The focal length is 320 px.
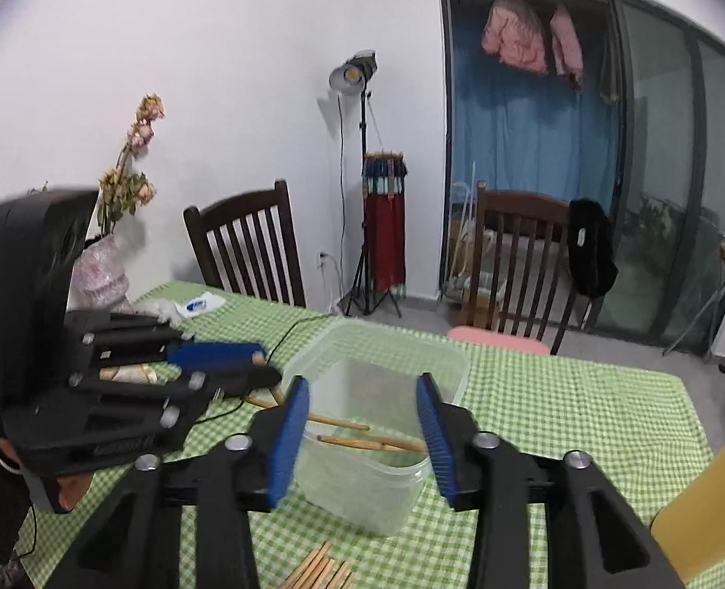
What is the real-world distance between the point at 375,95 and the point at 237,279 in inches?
49.69

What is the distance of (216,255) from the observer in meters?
0.90

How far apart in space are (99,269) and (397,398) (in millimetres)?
666

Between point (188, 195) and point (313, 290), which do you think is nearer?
point (188, 195)

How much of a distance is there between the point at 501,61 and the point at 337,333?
7.958 ft

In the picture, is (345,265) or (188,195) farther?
(345,265)

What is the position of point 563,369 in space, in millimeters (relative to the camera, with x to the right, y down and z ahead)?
(363, 134, 474)

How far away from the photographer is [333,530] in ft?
0.90

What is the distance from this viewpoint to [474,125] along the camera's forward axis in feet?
8.19

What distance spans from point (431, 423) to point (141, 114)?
77.2 cm

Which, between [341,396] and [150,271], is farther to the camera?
[150,271]

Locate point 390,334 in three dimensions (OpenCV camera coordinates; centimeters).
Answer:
(2.8, 4.0, 31.2)

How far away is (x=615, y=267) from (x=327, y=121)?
60.09 inches

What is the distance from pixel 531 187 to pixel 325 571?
3.12m

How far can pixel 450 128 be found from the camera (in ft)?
5.36

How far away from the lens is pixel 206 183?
940 mm

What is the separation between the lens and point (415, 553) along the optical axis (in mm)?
244

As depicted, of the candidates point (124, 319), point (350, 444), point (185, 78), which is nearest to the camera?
point (124, 319)

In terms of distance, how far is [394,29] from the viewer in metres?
1.29

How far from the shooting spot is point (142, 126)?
1.631 ft

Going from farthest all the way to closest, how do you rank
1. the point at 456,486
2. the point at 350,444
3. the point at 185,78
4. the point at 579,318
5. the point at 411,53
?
the point at 579,318 → the point at 411,53 → the point at 185,78 → the point at 350,444 → the point at 456,486

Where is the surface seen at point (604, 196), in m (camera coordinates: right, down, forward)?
(2.179, -0.902, 2.129)

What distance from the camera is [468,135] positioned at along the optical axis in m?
2.57
